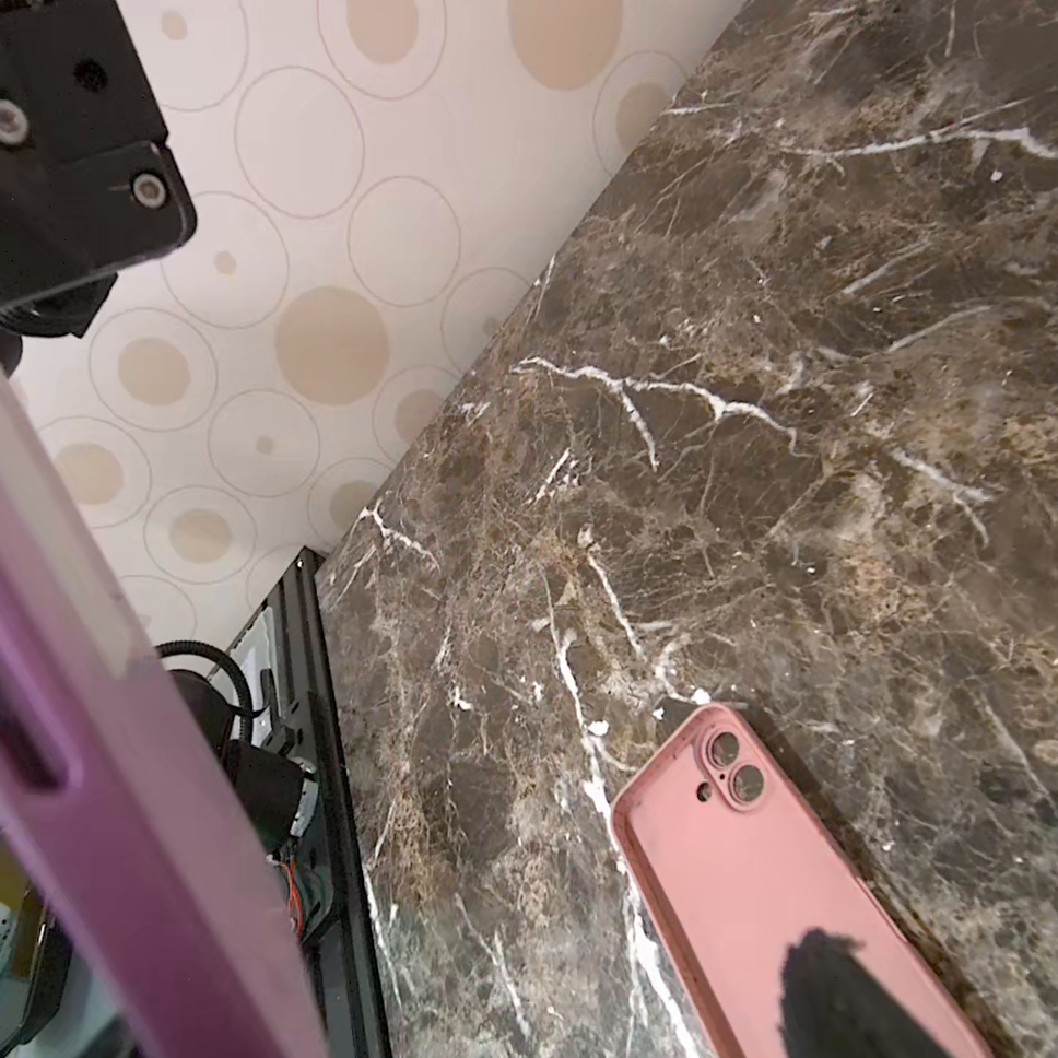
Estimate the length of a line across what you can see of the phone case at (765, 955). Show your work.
Real span: about 7.5 cm
Edges: (692, 1003), (867, 890)
Span in the image = sqrt((867 - 692)^2 + (1003 - 890)^2) = 208 px
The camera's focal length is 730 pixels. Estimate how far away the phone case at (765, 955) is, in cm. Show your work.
Depth = focal length * real span / span in the image = 730 * 7.5 / 208 = 26.3 cm
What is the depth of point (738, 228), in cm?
46.7
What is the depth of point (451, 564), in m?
0.538
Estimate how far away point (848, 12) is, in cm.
48.8
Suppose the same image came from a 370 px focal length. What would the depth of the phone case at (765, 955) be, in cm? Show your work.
Depth = focal length * real span / span in the image = 370 * 7.5 / 208 = 13.3 cm
